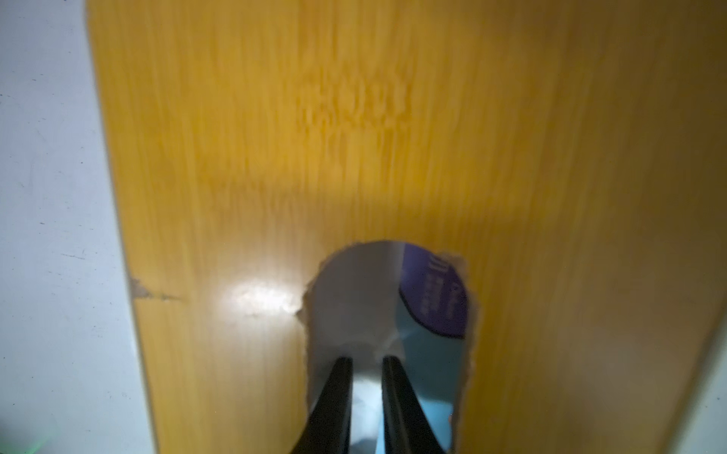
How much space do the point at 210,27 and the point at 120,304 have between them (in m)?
0.204

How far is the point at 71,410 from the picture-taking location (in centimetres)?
21.2

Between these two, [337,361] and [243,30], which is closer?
[243,30]

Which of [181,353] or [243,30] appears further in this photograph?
[181,353]

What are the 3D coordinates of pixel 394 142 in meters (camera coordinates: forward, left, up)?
(0.064, -0.007, 0.019)

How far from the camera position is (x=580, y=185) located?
6.4cm

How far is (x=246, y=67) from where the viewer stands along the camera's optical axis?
0.063m

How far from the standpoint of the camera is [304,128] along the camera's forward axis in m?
0.065

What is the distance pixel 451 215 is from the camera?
6.5cm

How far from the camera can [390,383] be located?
7.9cm

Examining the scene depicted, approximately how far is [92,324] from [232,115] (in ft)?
0.743

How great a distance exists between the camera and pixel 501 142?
0.205 feet

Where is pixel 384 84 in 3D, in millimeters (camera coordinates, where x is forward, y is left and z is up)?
(62, -5, 32)

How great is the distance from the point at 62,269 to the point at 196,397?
0.183 meters

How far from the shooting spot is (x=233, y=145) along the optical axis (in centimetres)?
6.7

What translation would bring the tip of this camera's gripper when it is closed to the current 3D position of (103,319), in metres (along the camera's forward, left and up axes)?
(0.090, 0.191, -0.014)

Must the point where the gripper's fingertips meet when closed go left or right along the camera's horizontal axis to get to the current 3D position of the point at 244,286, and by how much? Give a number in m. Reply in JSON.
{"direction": "left", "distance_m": 0.036}

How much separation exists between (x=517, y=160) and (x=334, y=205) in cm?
4.7

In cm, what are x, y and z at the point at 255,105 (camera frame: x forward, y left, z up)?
(6.5, 2.8, 2.8)

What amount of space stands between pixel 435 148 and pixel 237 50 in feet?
0.177

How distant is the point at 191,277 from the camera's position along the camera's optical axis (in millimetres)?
76

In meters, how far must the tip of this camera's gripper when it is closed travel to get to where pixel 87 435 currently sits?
0.291

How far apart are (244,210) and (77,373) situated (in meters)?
0.258

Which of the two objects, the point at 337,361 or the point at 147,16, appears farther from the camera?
the point at 337,361

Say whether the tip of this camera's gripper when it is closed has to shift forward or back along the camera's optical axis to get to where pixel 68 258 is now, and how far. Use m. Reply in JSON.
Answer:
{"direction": "forward", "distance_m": 0.082}
